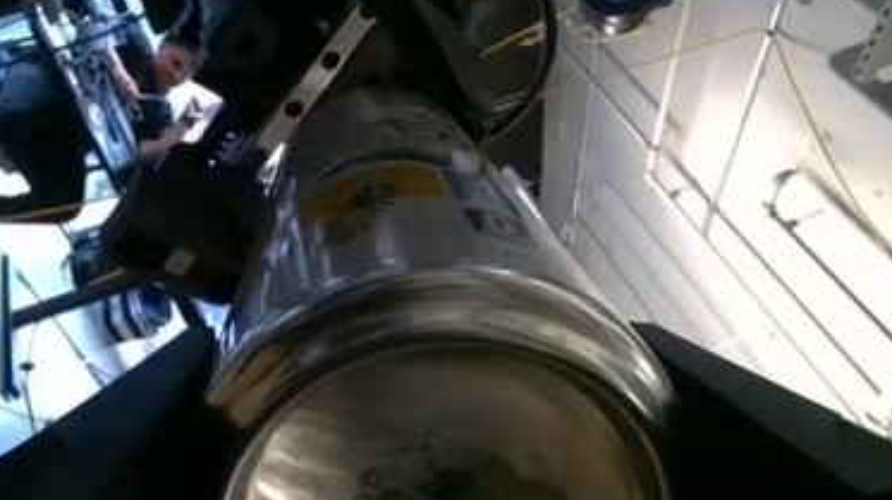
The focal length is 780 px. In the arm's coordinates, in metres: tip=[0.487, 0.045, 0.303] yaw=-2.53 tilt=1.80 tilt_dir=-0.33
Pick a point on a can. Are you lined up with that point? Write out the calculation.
Can: pixel (441, 391)
Where the gripper would land, going straight down: left of the picture
Gap right in the picture ≈ 0.007 m
Gap up in the picture ≈ -0.030 m
Picture right, in the arm's axes = (cos(yaw), sin(yaw)) = (cos(-2.53), sin(-2.53)) = (-0.819, -0.574)
Picture up, in the arm's axes = (-sin(yaw), cos(yaw)) = (0.574, -0.819)
Move = gap right × picture right + gap up × picture up = 0.007 × (-0.819, -0.574) + (-0.030) × (0.574, -0.819) = (-0.023, 0.021) m
Target = tip + move = (0.487, 0.045) + (-0.023, 0.021) = (0.464, 0.066) m
Length of the move = √((-0.023)² + 0.021²) = 0.031 m
Lined up (within 0.02 m)? 0.031 ≥ 0.02, so no
